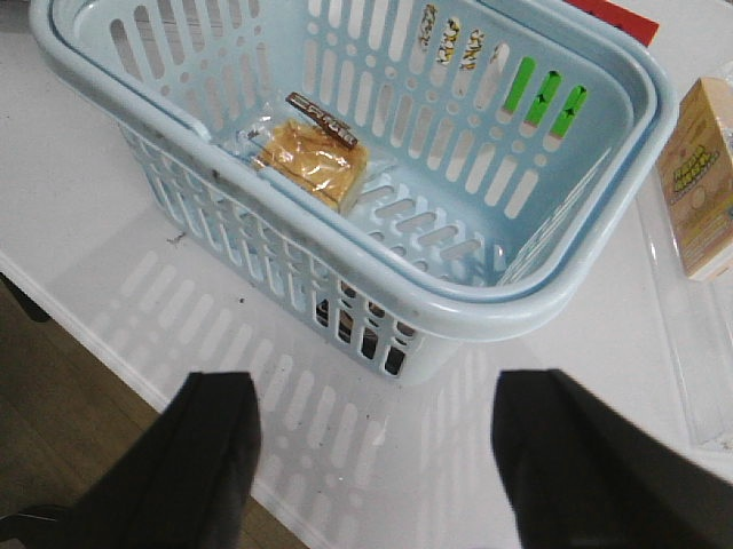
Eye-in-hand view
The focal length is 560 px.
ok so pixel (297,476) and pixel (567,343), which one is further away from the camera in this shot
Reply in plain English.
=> Pixel (567,343), it's more distant.
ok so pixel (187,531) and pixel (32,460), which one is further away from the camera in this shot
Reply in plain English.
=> Pixel (32,460), it's more distant.
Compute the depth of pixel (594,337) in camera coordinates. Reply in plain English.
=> Estimated at 43.9 centimetres.
